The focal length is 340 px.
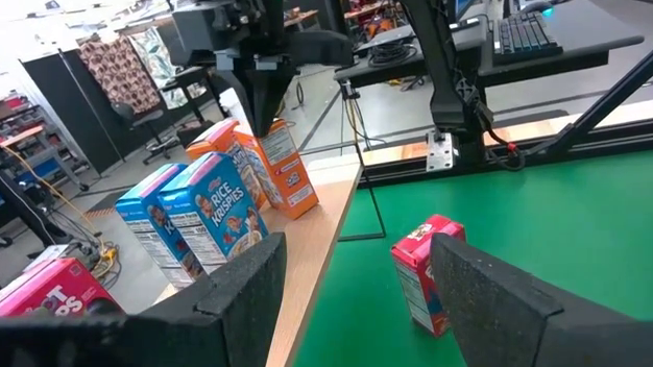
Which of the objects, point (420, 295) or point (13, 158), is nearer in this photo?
point (420, 295)

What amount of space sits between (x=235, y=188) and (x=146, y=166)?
483.6 centimetres

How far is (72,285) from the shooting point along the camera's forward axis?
253 millimetres

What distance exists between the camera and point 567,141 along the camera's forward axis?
0.57 metres

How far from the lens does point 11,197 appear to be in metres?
2.49

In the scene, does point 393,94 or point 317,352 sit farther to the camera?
point 393,94

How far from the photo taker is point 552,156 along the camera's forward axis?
1.925 ft

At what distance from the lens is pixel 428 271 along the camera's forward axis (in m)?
0.34

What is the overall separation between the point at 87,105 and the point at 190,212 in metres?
5.38

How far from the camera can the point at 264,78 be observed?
0.33 meters

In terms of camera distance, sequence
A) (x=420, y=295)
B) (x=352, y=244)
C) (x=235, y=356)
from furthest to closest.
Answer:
1. (x=352, y=244)
2. (x=420, y=295)
3. (x=235, y=356)

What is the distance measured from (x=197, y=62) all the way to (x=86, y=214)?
4303 millimetres

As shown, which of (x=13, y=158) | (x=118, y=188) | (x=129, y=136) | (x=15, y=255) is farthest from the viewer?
(x=129, y=136)

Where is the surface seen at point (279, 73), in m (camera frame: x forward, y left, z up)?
(0.326, 0.046, 0.106)

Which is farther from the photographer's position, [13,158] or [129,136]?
[129,136]

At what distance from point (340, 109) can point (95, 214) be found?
2.97 meters

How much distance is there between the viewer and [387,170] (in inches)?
29.11

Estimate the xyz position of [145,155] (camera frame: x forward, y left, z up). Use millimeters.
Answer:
(5001, 2686, 409)

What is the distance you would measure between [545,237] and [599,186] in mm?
143

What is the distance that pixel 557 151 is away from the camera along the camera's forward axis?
0.58m

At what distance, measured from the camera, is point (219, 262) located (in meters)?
0.33

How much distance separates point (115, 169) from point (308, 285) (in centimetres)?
564.4

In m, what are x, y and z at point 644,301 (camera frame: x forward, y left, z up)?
(0.348, -0.333, -0.124)
